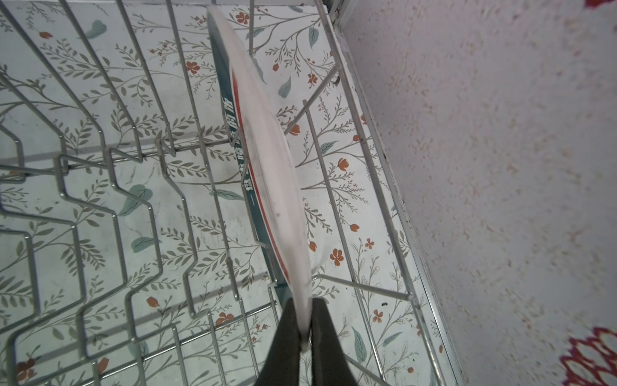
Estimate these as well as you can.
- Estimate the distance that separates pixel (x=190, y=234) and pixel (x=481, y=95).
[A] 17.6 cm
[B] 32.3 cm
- [B]
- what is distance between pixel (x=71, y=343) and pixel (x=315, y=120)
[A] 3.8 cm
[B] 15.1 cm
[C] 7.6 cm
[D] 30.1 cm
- [D]
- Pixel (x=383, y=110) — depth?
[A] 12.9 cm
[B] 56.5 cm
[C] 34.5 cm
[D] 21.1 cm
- [C]
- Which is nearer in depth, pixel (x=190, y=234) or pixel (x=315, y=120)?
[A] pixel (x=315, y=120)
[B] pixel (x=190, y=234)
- [B]
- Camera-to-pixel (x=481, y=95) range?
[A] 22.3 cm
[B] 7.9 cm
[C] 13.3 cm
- [A]
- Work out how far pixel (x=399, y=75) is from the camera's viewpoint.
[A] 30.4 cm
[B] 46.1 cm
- [A]
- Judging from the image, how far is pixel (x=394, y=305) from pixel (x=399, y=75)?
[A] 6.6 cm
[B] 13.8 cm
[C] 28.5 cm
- [C]
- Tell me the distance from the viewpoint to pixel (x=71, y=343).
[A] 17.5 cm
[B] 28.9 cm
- [A]
